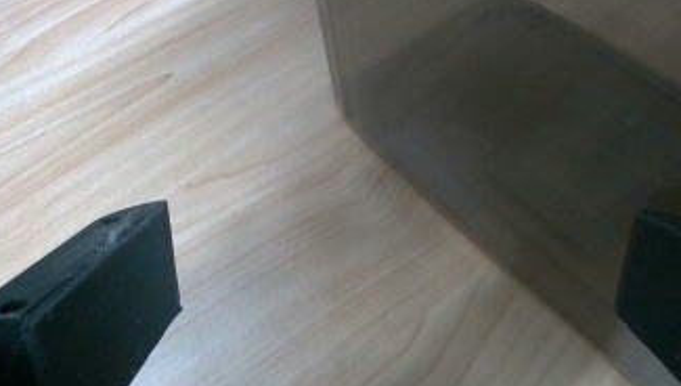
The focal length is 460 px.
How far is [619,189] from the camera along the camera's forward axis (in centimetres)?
8.6

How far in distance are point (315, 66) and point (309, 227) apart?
8.2 cm

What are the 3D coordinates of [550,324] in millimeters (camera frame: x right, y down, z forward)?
(69, 43, 146)

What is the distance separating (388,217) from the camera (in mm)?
168

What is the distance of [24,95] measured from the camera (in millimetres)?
204

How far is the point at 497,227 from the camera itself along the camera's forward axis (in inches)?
5.74

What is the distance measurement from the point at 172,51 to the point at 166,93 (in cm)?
2.7

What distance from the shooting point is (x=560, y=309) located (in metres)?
0.145

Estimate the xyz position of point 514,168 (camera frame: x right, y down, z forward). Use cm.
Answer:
(4.2, -0.6, 10.8)

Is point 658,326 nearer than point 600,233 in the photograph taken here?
Yes

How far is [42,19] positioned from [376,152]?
0.598 ft

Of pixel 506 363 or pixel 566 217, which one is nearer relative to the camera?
pixel 566 217

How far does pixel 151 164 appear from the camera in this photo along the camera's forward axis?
18.3cm

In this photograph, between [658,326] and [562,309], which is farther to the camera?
[562,309]

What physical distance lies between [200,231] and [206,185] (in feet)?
0.065

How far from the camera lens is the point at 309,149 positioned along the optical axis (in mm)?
185

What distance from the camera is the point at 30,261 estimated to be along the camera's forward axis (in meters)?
0.163
